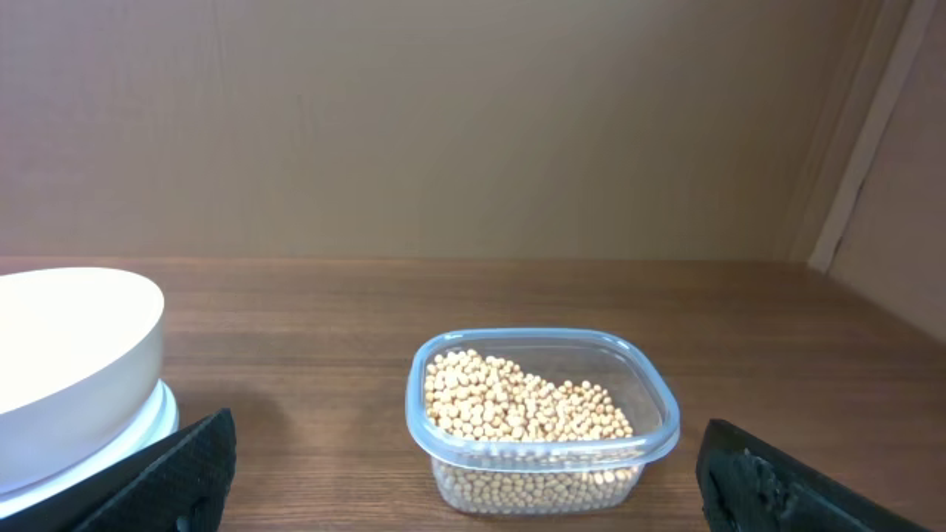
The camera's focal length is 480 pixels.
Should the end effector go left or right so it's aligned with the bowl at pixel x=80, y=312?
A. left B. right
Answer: A. left
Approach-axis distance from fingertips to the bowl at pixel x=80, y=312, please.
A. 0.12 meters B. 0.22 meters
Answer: B. 0.22 meters
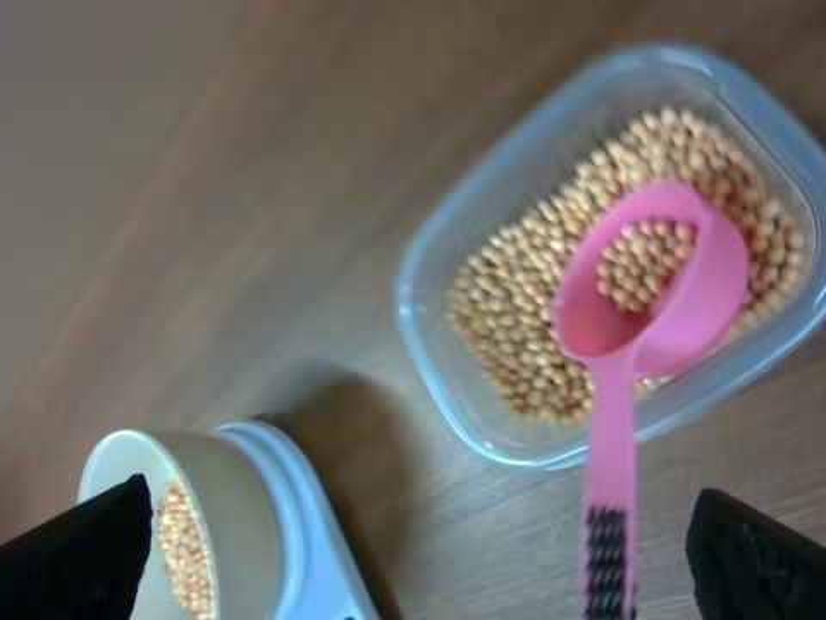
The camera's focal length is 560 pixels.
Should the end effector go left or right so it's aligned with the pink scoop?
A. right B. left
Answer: A. right
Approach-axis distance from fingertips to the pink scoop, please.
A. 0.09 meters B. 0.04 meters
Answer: A. 0.09 meters
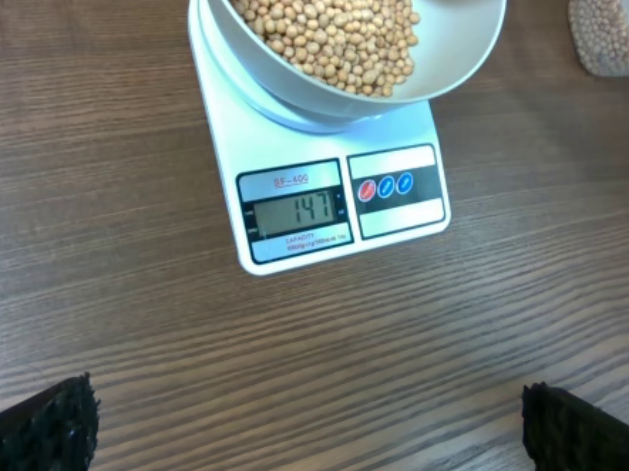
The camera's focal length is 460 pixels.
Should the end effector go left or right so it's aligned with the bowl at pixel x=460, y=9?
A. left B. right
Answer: B. right
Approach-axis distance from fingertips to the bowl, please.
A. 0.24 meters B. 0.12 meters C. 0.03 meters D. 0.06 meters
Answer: A. 0.24 meters
